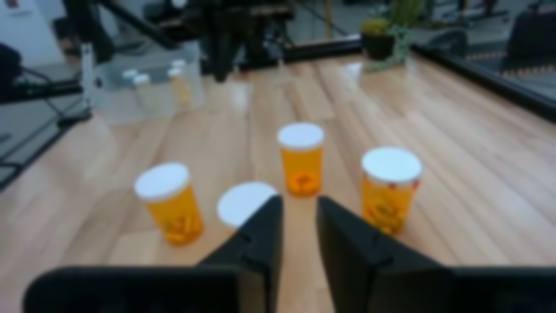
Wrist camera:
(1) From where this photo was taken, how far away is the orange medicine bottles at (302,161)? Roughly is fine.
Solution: Roughly 271 mm from the viewpoint.
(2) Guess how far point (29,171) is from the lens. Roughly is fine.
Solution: Roughly 404 mm from the viewpoint.
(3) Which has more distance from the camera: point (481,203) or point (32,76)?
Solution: I'd go with point (32,76).
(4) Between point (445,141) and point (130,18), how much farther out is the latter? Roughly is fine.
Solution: Just about 240 mm.
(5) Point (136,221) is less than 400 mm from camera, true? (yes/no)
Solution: yes
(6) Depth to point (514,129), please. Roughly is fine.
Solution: 367 mm.
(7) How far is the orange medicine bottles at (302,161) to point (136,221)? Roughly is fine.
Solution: About 182 mm, straight-line.
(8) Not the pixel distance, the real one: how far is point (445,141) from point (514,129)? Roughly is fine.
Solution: Best guess: 97 mm.
